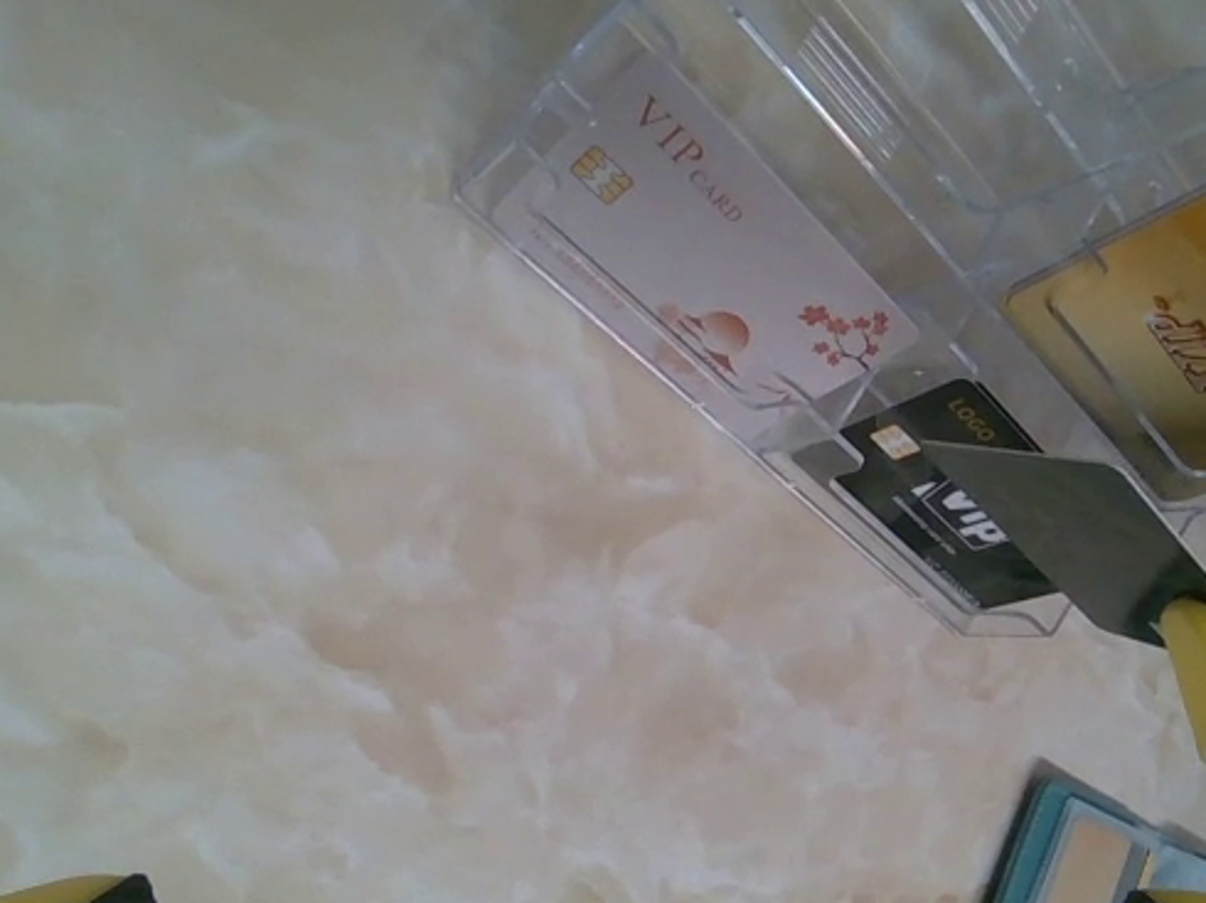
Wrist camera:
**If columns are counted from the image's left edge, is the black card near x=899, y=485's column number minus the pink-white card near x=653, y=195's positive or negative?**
positive

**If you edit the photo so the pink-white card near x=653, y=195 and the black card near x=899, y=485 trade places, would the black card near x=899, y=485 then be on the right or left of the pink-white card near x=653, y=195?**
left

